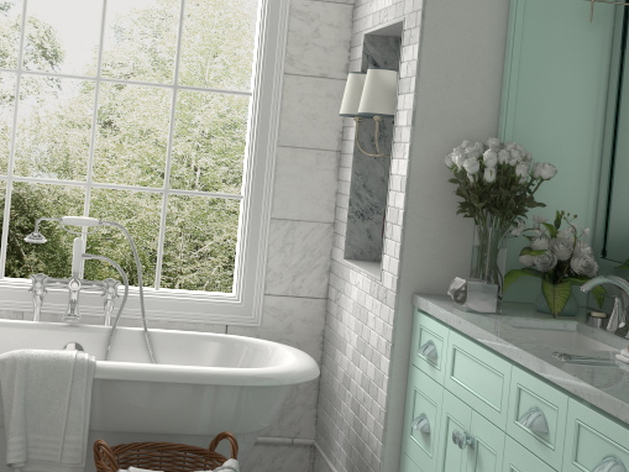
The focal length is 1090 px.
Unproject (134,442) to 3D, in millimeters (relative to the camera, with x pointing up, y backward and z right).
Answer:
(-801, -4292, -702)

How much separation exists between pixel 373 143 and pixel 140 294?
4.36 ft

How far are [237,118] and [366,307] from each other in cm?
595

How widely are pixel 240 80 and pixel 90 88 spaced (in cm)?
143

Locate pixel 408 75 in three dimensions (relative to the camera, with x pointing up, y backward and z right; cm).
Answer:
(65, -444, 38)

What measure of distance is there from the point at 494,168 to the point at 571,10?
0.79 m

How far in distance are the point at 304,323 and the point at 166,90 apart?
5289 mm

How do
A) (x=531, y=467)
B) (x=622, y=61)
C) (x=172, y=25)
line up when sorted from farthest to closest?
(x=172, y=25) → (x=622, y=61) → (x=531, y=467)

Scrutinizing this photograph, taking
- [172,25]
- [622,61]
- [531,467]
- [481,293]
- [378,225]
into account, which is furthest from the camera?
[172,25]

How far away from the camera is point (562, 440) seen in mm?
3025

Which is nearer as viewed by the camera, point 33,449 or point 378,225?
point 33,449

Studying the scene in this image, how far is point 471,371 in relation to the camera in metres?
3.76

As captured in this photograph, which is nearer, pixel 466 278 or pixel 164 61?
pixel 466 278

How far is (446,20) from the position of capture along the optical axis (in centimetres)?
435

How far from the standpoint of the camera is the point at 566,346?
408 cm

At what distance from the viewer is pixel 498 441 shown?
11.4ft

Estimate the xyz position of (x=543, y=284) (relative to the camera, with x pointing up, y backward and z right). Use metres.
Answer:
(-0.17, -4.06, 0.83)

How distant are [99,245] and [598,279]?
7289 millimetres

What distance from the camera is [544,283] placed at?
4.08 m

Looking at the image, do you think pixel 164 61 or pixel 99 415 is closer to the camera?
pixel 99 415

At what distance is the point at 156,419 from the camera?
446 centimetres

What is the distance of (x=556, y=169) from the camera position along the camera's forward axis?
4434mm

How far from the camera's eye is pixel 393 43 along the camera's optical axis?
526 centimetres
